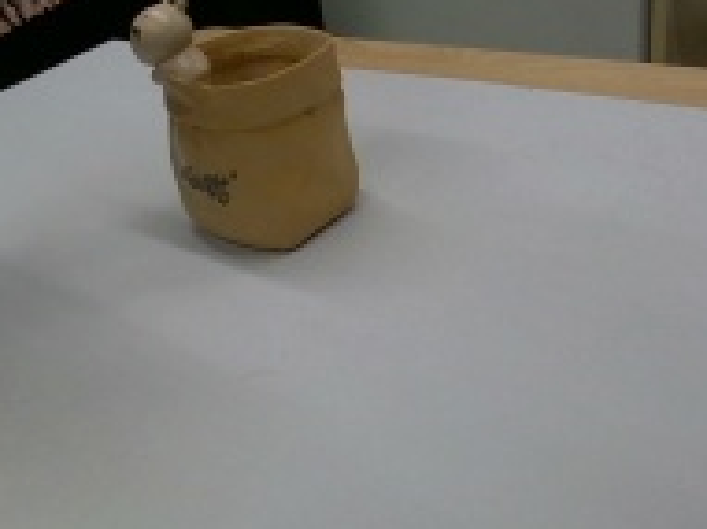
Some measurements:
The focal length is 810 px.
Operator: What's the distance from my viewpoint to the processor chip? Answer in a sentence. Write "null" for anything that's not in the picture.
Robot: null
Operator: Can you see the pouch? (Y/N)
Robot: Y
